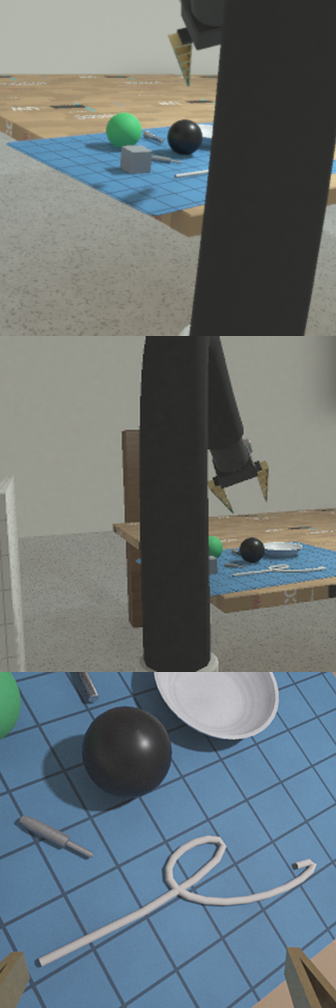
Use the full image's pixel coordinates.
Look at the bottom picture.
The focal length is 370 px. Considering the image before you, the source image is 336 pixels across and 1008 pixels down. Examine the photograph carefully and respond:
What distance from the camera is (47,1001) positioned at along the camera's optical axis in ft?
0.691

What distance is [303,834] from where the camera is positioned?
290 millimetres

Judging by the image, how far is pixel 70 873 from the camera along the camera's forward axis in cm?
23.5

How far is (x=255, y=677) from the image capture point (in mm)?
309

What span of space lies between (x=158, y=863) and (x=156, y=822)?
0.030 meters

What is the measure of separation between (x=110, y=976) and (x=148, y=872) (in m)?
0.068

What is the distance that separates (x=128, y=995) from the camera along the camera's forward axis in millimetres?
222

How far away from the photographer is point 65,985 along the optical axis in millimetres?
216

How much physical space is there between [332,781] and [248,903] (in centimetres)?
13.8

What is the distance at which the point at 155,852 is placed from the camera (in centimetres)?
25.4

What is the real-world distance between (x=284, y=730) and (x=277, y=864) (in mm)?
121

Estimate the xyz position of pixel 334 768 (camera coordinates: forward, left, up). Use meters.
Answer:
(0.320, -0.145, 0.062)

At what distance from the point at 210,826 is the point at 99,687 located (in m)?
0.134

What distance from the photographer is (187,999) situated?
0.230m

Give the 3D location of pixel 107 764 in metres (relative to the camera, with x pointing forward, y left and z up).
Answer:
(0.215, 0.035, 0.043)

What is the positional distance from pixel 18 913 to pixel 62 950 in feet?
0.112

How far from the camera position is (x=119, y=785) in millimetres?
222

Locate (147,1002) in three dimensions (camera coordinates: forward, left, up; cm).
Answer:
(22.4, 1.2, -9.8)
